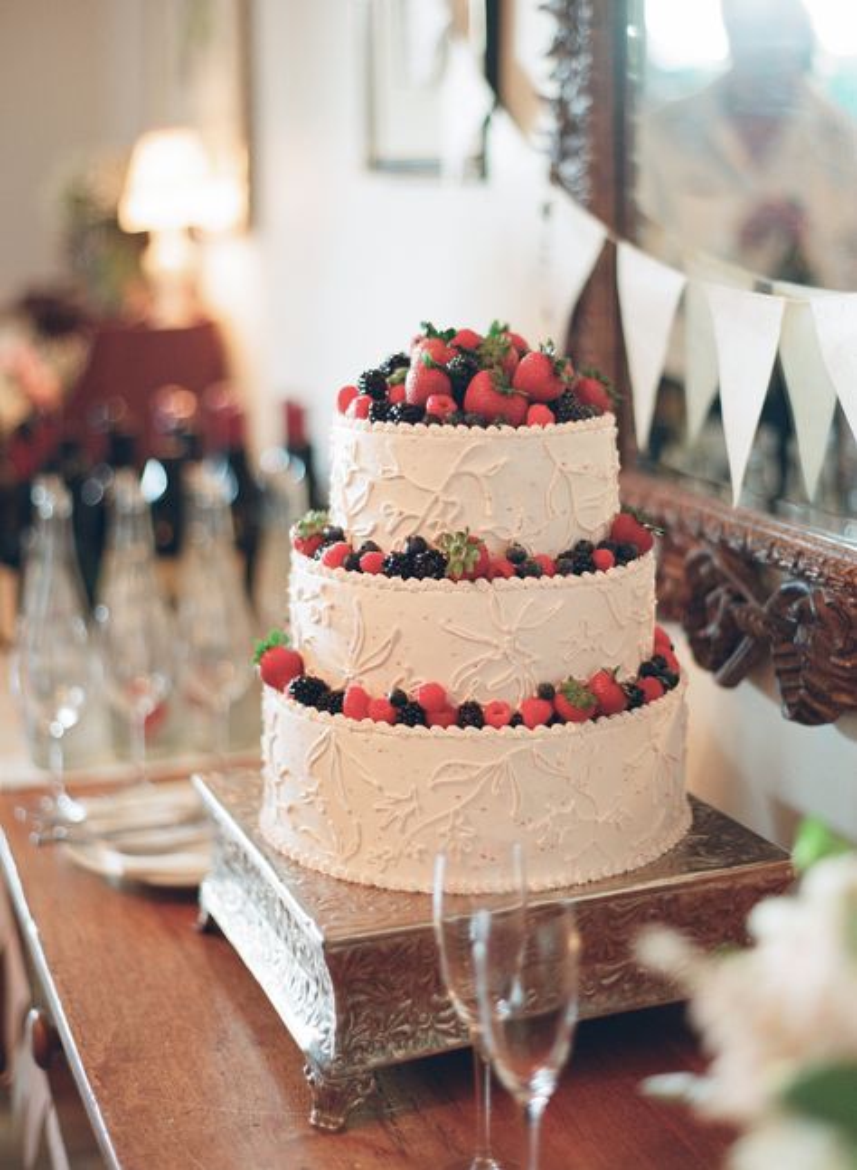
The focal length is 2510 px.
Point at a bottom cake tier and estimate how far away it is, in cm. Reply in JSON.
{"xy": [474, 794], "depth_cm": 191.9}
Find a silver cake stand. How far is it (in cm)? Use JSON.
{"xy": [389, 939], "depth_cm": 188.4}
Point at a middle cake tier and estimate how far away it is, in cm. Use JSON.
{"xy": [470, 630], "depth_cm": 191.9}
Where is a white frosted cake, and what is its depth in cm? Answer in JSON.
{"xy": [474, 635], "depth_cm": 192.0}
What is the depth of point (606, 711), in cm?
195.4
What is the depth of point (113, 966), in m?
2.152
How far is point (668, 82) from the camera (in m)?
2.341
